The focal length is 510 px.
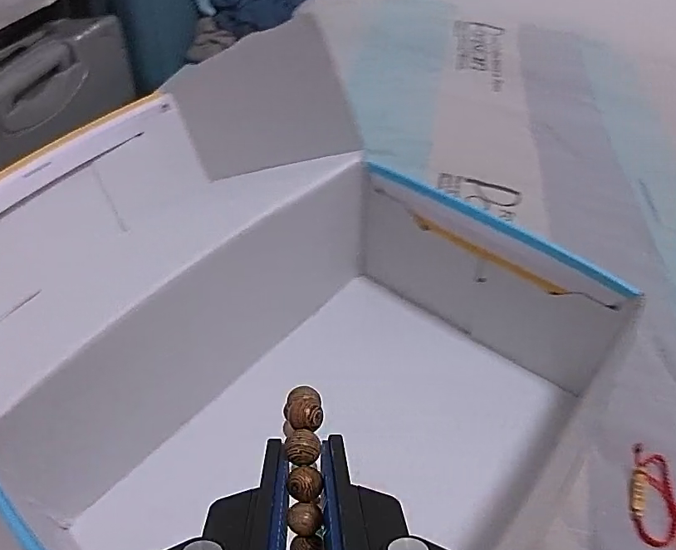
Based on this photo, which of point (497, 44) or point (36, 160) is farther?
point (497, 44)

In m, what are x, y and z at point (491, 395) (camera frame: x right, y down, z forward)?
(0.119, 0.090, 0.374)

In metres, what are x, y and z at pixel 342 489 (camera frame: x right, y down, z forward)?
(0.001, 0.042, 0.094)

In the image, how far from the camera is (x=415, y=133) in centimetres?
69.2

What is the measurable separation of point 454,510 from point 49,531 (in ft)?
0.822

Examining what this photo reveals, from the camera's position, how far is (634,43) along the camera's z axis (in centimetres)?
101.2

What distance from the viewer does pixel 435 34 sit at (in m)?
0.943

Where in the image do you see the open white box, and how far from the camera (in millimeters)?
(222, 321), 340 millimeters

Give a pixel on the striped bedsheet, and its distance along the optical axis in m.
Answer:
(596, 139), 0.730 m

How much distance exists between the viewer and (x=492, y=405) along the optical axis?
0.367 metres

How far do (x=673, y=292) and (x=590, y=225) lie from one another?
129 millimetres

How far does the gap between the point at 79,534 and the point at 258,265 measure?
22.4cm

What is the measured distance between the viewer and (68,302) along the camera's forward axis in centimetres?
41.5

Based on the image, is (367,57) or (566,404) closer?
(566,404)

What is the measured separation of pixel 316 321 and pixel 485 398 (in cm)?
15.1

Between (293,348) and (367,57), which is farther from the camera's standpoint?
(367,57)

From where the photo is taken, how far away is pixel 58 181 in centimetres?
43.5

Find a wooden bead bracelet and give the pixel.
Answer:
(304, 497)

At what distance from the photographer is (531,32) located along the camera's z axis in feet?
3.219

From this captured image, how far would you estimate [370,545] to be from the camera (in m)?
0.079
